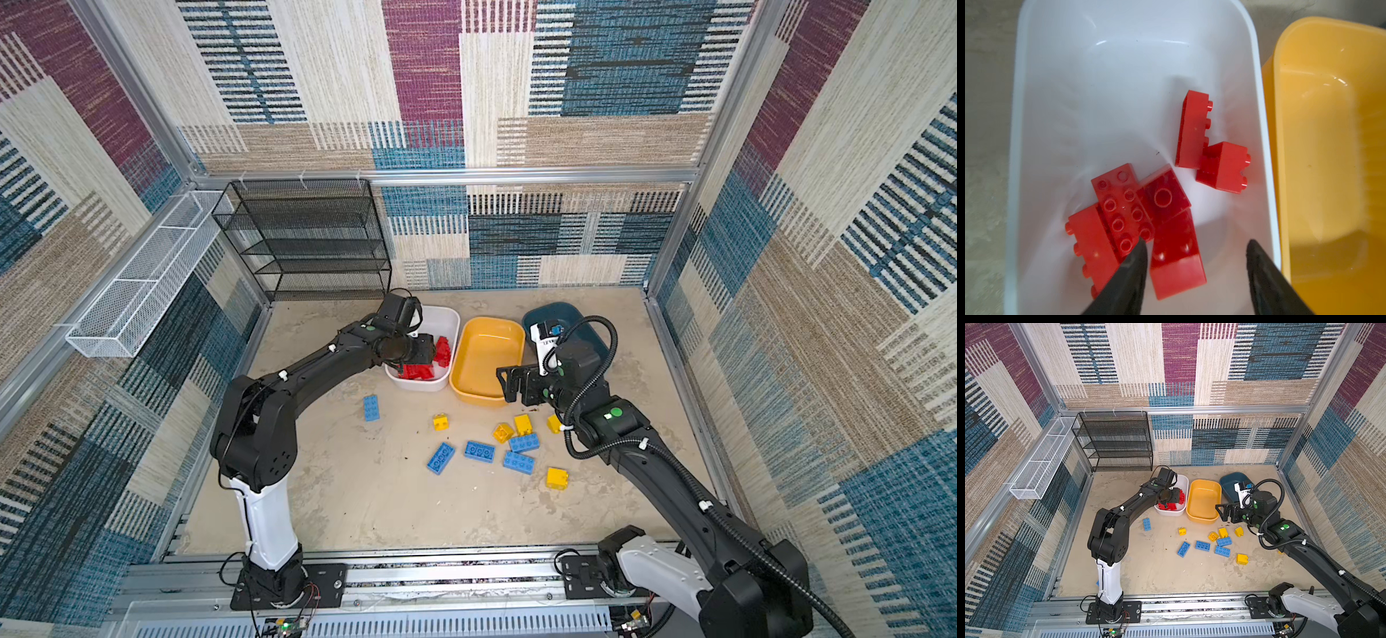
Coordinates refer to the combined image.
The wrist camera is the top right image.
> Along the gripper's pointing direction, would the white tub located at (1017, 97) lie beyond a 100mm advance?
No
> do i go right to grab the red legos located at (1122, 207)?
No
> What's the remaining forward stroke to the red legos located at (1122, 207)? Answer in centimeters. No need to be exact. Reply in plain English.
The remaining forward travel before the fingers are even with the red legos located at (1122, 207) is 6cm.
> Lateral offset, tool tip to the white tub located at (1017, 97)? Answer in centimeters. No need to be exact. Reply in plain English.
Measured sideways from the fingers, the position of the white tub located at (1017, 97) is 10cm to the left.
